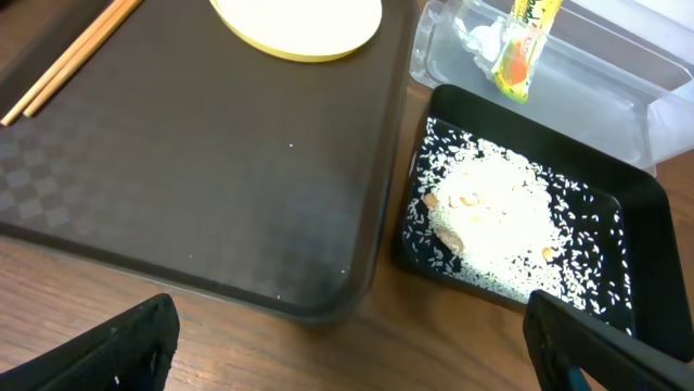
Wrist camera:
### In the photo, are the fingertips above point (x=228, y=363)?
yes

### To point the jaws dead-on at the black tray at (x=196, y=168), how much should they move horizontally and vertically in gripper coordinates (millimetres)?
left: 118 millimeters, then down: 27 millimeters

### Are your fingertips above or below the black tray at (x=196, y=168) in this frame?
below

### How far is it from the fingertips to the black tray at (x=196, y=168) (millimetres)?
224 millimeters

